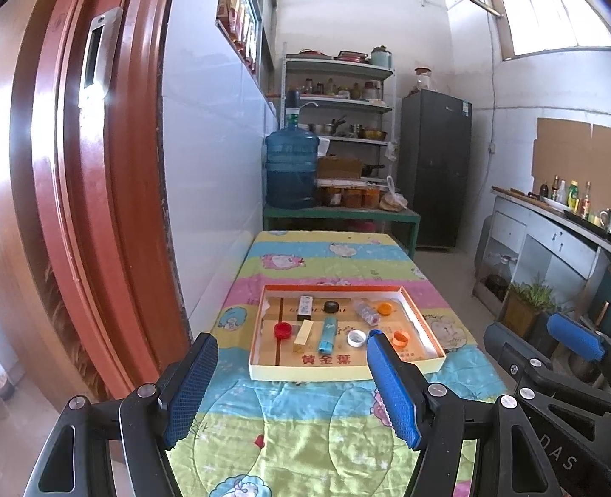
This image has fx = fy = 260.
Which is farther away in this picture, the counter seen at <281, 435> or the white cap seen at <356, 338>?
the white cap

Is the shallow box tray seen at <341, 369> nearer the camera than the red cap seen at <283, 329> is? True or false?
true

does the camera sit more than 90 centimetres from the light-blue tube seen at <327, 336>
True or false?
false

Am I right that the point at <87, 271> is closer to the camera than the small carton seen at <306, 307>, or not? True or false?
true

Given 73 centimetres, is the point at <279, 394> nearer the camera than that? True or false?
true

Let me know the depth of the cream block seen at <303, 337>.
40.3 centimetres

